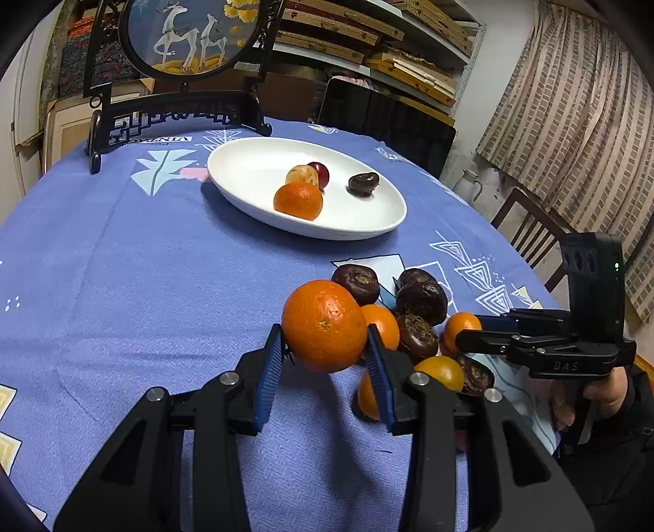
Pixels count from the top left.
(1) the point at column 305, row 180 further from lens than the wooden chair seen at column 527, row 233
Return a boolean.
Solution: false
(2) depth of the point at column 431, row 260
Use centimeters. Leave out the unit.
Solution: 30
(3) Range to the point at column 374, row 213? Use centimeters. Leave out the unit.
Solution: 32
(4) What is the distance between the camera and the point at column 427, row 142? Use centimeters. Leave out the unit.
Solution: 142
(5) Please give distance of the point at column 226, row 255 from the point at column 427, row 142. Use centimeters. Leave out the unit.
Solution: 166
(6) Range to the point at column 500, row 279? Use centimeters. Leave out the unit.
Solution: 32
